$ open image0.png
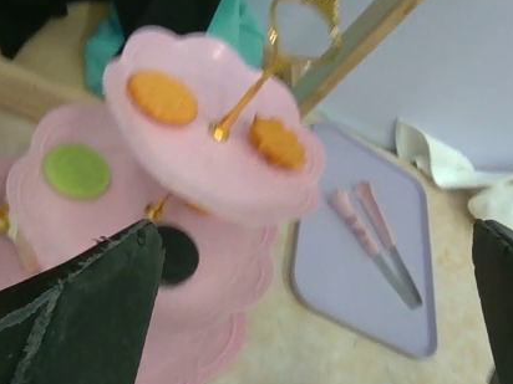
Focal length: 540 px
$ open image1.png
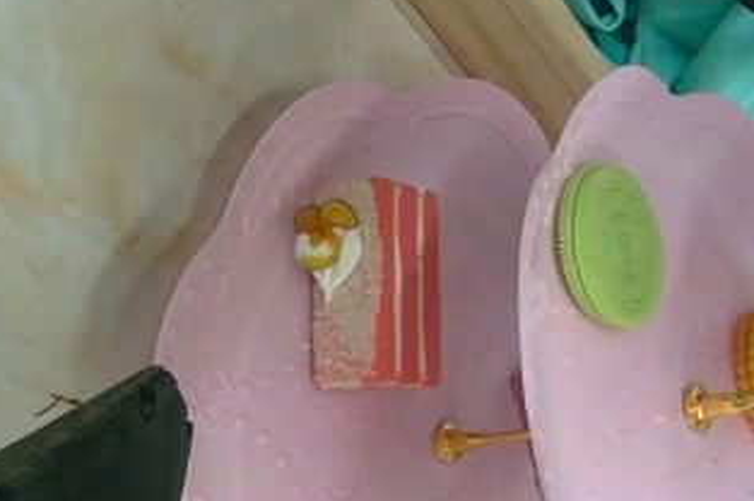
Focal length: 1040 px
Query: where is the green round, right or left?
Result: right
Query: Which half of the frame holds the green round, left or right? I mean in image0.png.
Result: left
